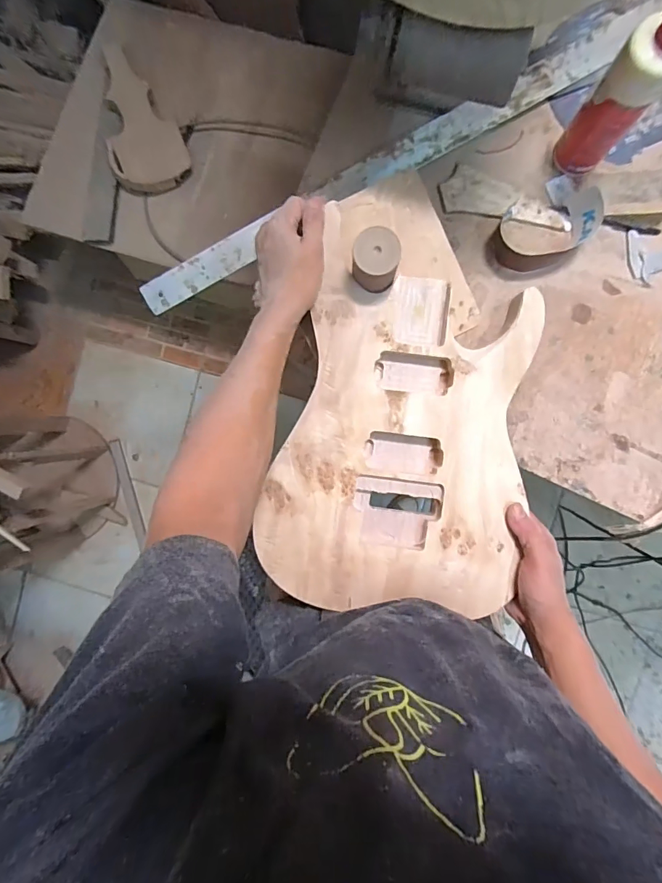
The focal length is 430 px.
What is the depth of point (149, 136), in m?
0.96
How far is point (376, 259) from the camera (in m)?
0.42
